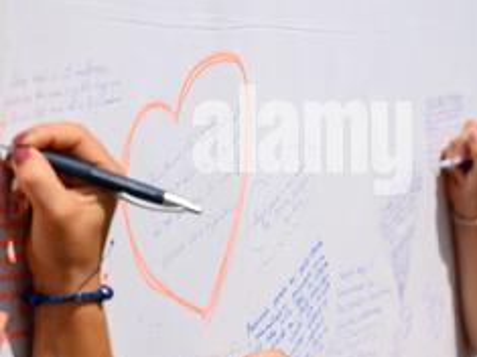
Order the black bracelet at x=67, y=297 and the surface at x=406, y=333 by distance to the camera: which is closest?
the black bracelet at x=67, y=297
So how far away from us is the surface at x=171, y=335 in this picture? Round it.
5 ft
What distance separates the surface at x=72, y=351 from the camera? Round it.
5 ft
